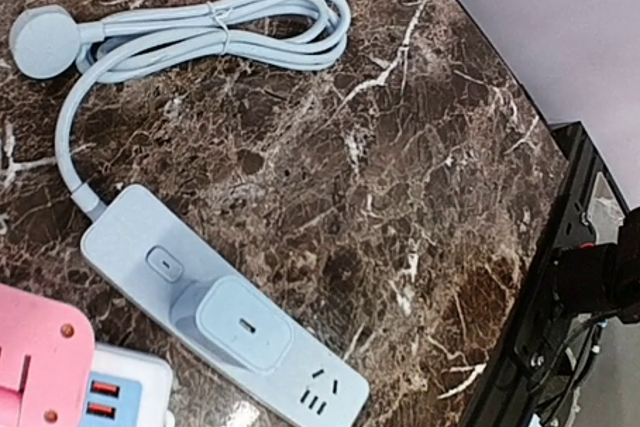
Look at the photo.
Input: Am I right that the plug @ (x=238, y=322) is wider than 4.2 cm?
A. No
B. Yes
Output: A.
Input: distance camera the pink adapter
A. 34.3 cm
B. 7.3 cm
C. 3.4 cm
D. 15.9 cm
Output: D.
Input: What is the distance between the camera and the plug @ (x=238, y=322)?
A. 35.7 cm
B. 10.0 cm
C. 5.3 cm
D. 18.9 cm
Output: D.
